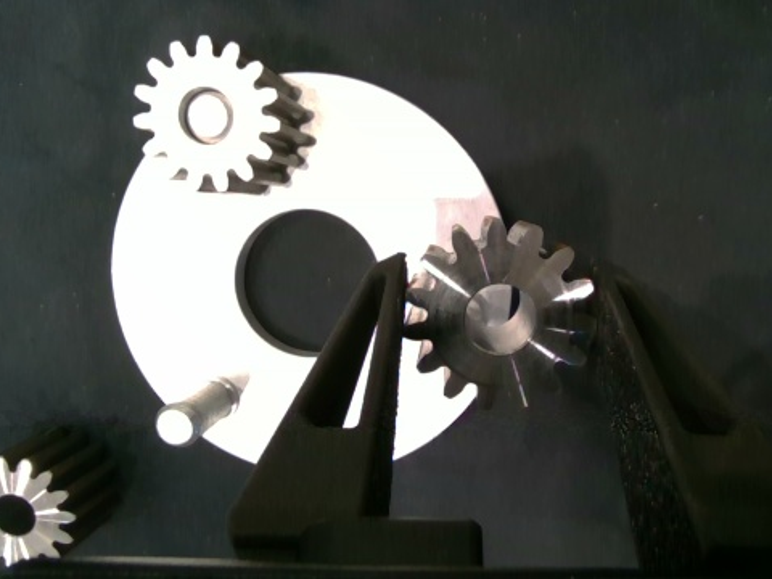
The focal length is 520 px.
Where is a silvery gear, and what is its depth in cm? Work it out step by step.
Position in the image: (497, 316)
Edges: (500, 221), (500, 393)
Apparent span = 393 - 221 = 172 px
Physical span: about 3.8 cm
Depth = focal length * physical span / apparent span = 520 * 3.8 / 172 = 11.5 cm
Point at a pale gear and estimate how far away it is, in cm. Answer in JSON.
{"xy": [206, 118], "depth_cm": 14.3}
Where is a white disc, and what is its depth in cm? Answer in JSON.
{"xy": [179, 242], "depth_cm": 17.3}
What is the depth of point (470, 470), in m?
0.192
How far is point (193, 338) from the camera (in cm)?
17.8
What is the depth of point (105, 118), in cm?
17.6
